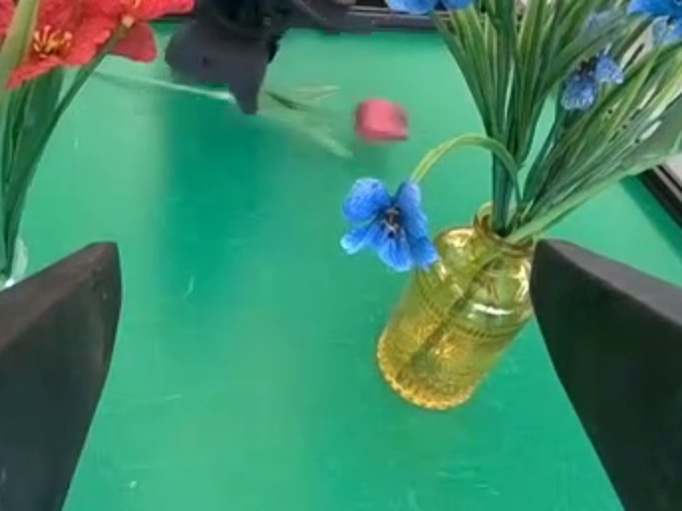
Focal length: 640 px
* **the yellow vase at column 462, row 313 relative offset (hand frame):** 8.9 cm right, 12.1 cm down and 17.4 cm forward
